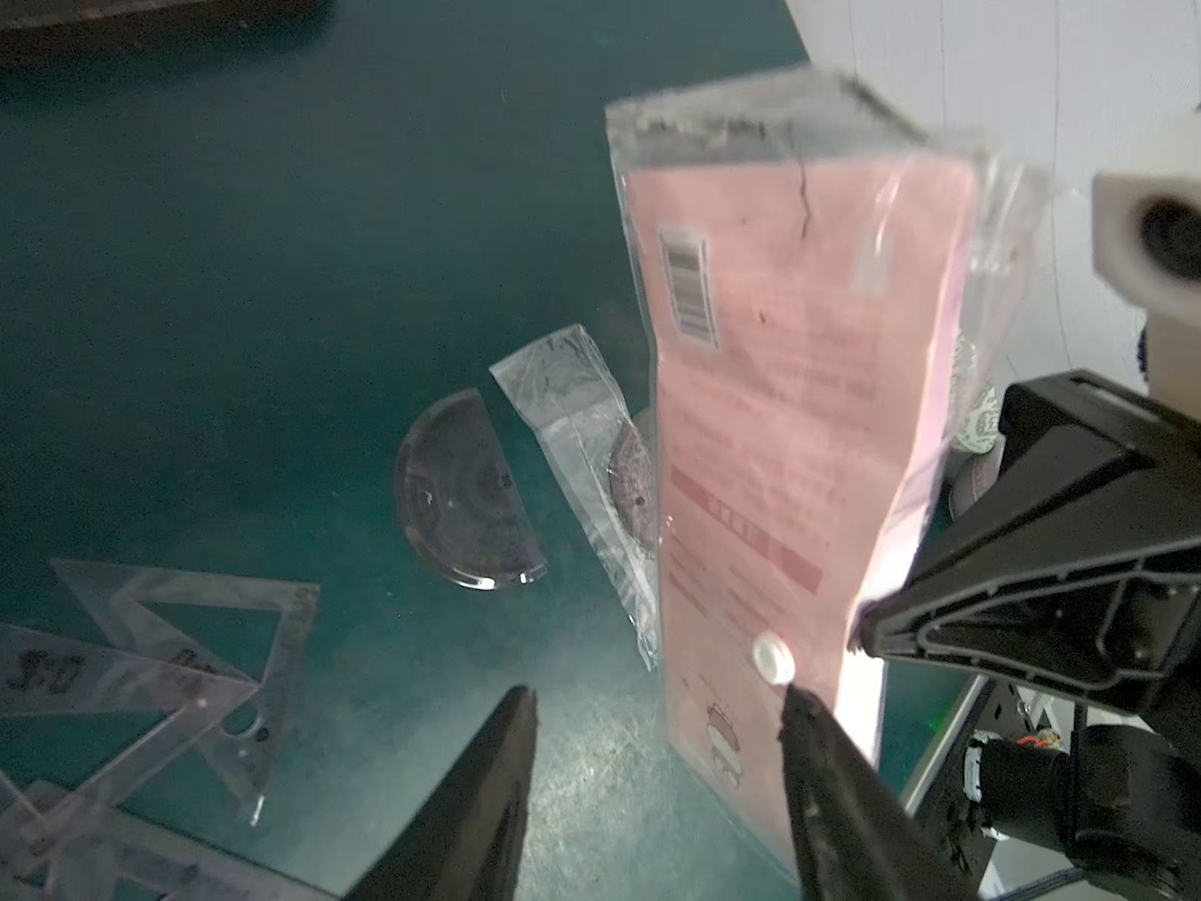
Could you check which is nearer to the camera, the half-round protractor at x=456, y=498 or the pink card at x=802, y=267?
The pink card.
